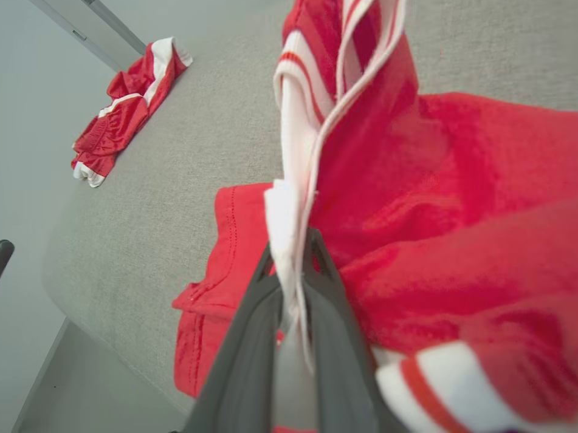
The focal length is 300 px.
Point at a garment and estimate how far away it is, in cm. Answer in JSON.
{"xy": [140, 85], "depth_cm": 45.7}
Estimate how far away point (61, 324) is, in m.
0.93
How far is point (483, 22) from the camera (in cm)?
19.0
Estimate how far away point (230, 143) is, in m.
0.28
